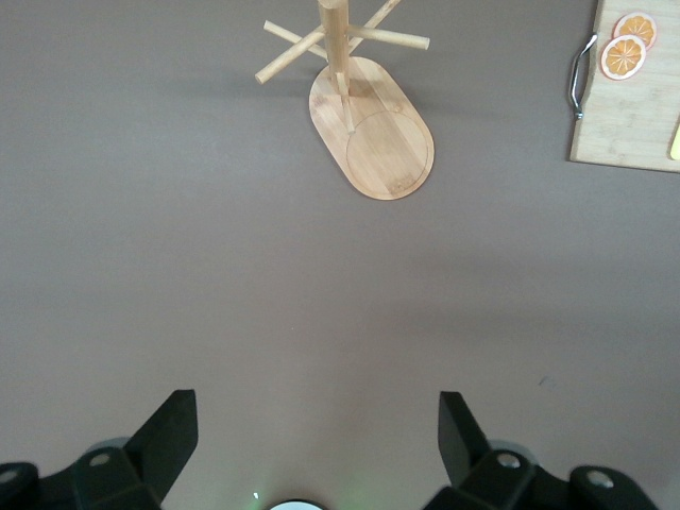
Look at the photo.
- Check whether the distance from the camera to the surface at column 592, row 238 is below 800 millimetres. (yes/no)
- Yes
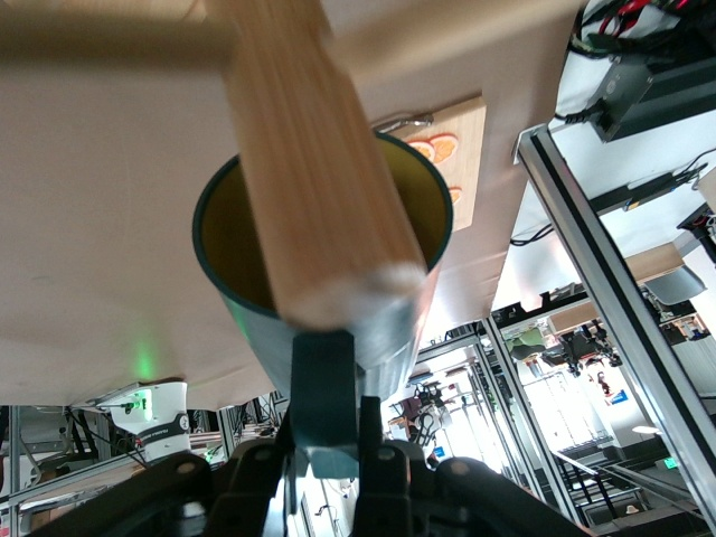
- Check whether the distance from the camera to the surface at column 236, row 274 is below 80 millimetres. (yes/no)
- No
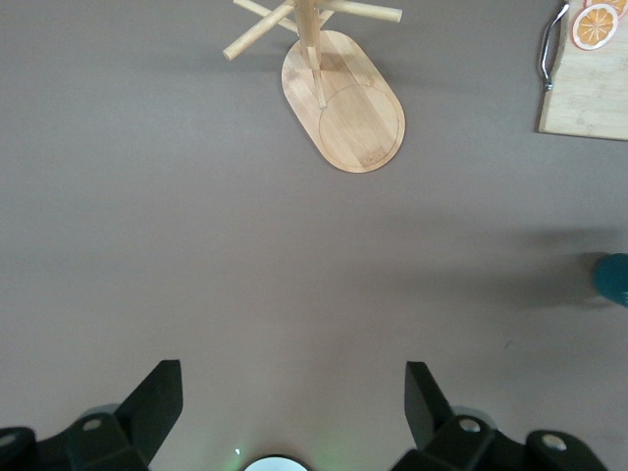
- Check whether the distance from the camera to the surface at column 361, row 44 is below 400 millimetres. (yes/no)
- No
